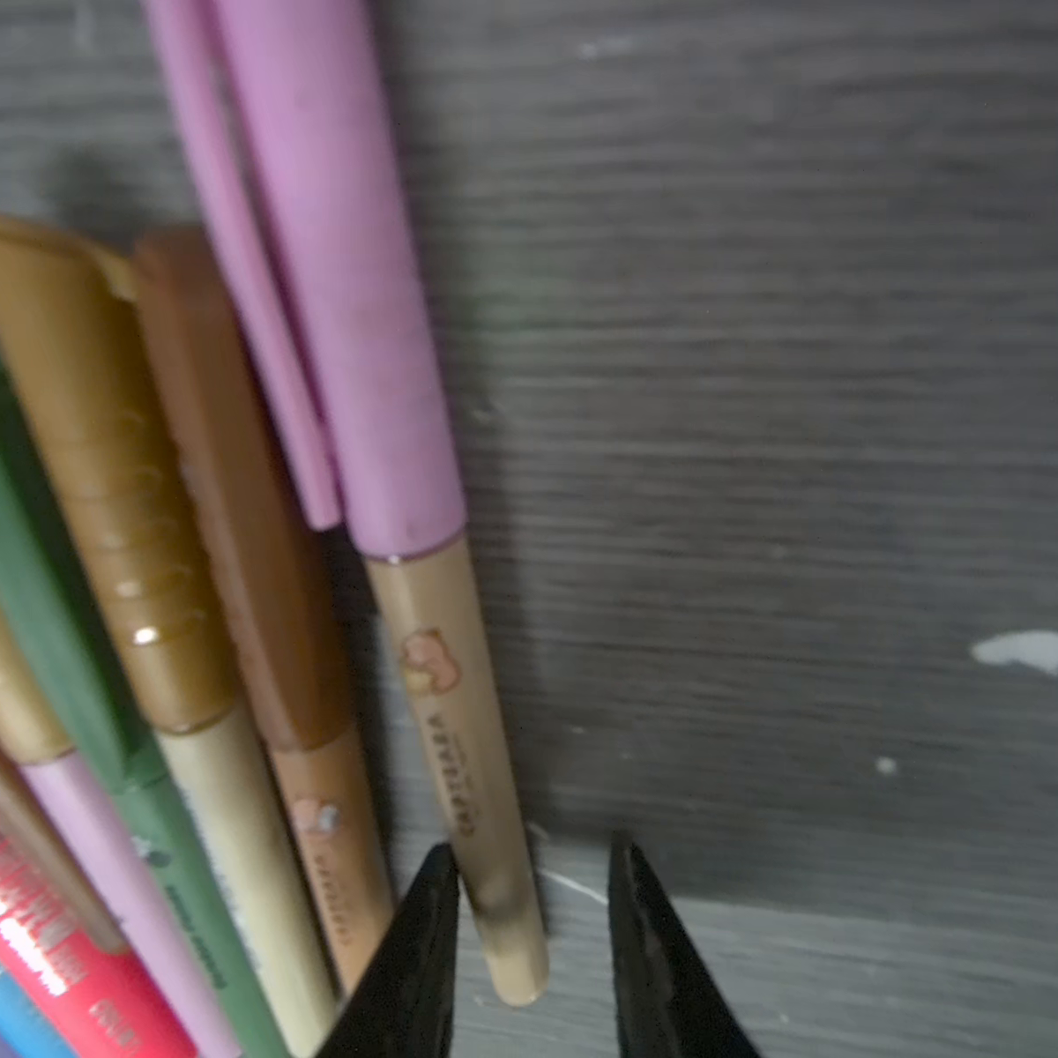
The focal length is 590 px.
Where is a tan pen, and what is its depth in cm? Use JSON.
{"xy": [55, 284], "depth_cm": 6.0}
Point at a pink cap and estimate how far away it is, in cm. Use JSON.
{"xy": [302, 56], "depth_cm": 5.1}
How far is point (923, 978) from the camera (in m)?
0.096
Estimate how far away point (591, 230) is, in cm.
6.0
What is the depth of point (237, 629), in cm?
7.4
